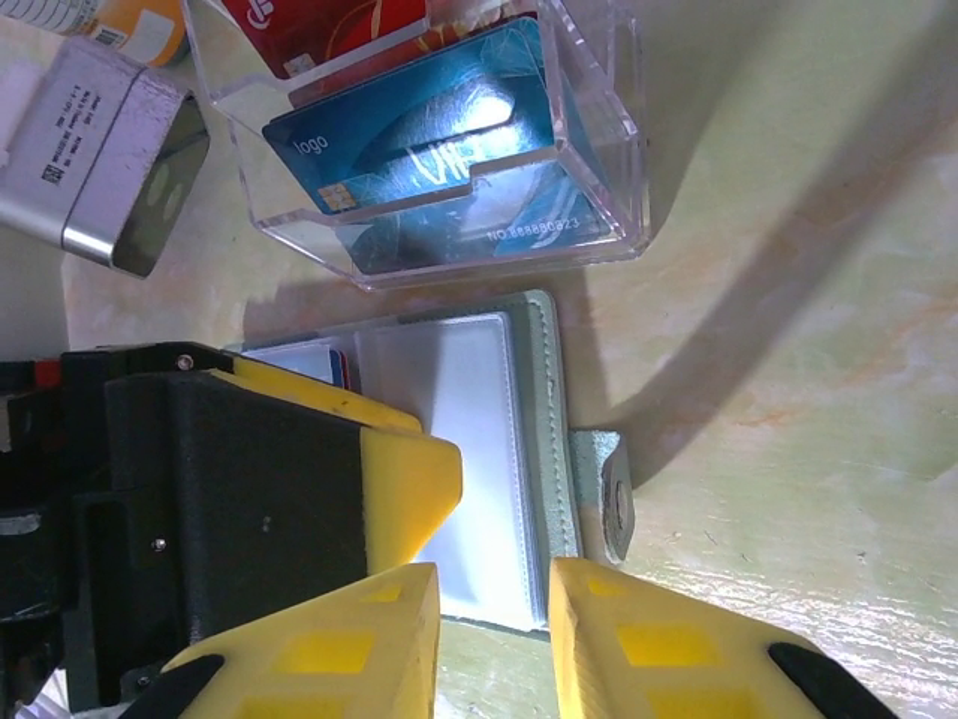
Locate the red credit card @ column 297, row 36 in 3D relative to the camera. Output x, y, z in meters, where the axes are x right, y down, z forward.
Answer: [-0.049, -0.086, 0.153]
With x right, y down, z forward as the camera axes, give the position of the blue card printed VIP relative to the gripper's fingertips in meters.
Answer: [-0.017, -0.093, 0.050]
